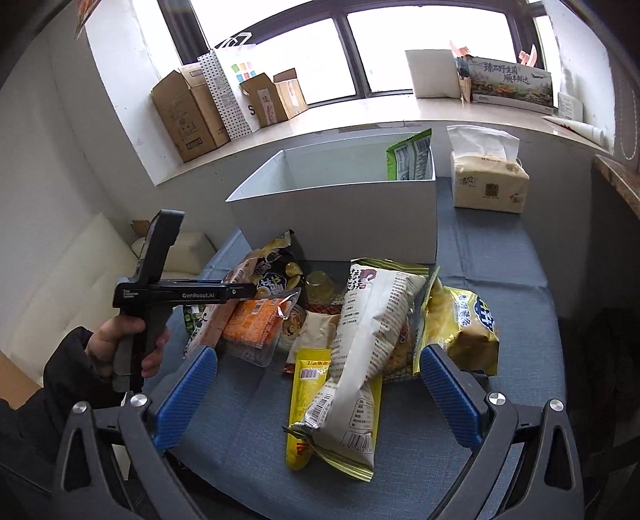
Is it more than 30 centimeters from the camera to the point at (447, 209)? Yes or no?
Yes
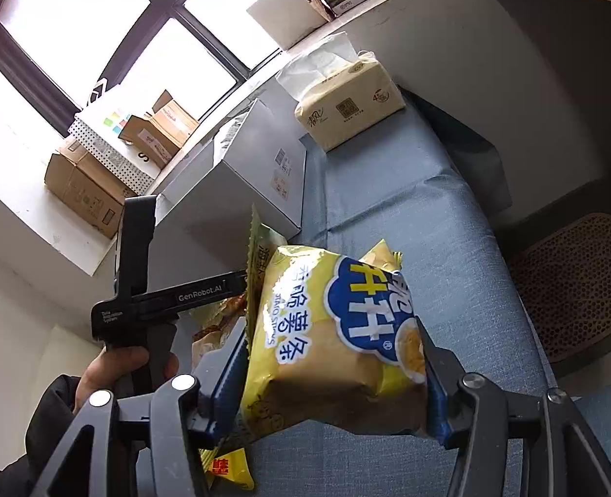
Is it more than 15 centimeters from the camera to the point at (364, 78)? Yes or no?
Yes
